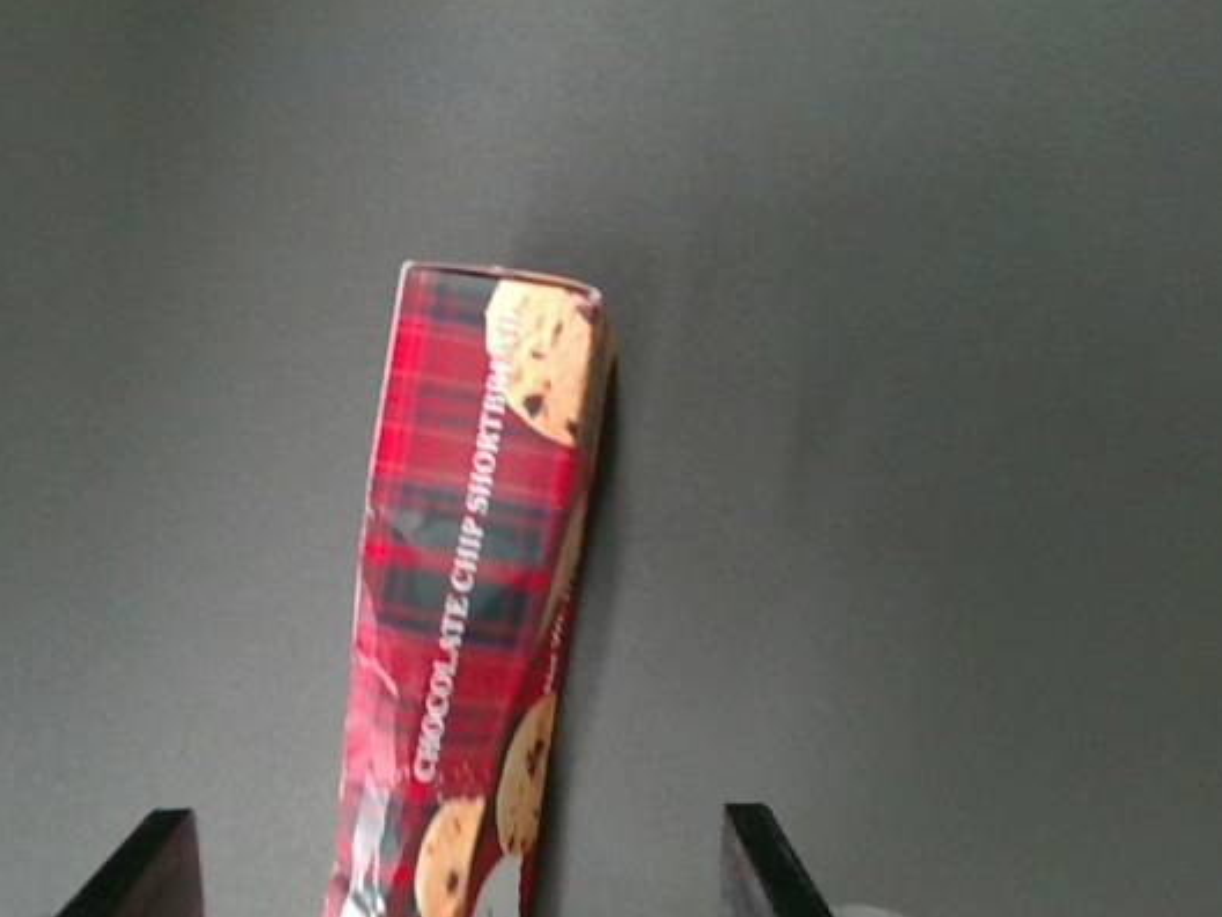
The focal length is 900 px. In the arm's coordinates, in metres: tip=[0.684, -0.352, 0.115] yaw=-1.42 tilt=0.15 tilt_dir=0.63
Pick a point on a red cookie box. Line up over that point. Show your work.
Red cookie box: pixel (468, 649)
Going straight down, the gripper lands at: (465, 780)
Offset right in the image ≈ 0.001 m
Offset up in the image ≈ 0.026 m
Image right, in the arm's axes = (cos(yaw), sin(yaw)) = (cos(-1.42), sin(-1.42)) = (0.150, -0.989)
Image up, in the arm's axes = (-sin(yaw), cos(yaw)) = (0.989, 0.150)
Move = offset right × image right + offset up × image up = 0.001 × (0.150, -0.989) + 0.026 × (0.989, 0.150) = (0.026, 0.003) m
Goal = tip + move = (0.684, -0.352) + (0.026, 0.003) = (0.710, -0.349) m
Length of the move = √(0.026² + 0.003²) = 0.026 m
Lined up before the move (within 0.02 m)? 0.026 ≥ 0.02, so no
